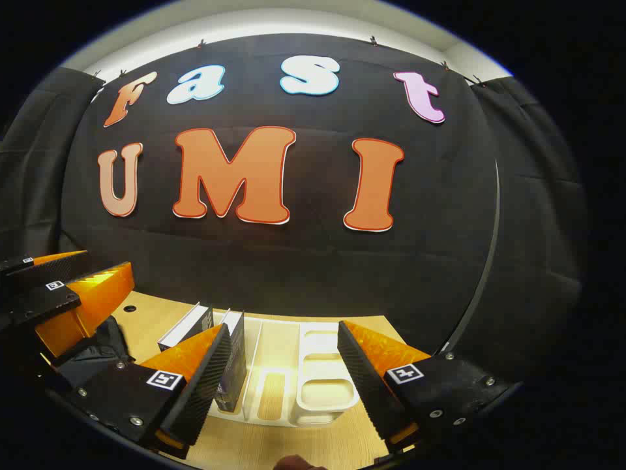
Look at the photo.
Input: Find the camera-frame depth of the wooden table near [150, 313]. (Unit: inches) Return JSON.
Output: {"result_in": 21}
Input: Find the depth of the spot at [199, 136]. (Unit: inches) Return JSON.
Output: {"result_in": 19}
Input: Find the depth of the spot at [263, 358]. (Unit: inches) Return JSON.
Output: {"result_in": 15}
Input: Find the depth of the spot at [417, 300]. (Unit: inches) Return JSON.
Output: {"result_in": 26}
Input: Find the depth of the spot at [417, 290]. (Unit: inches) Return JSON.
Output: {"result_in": 25}
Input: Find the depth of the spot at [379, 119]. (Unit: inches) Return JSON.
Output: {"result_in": 19}
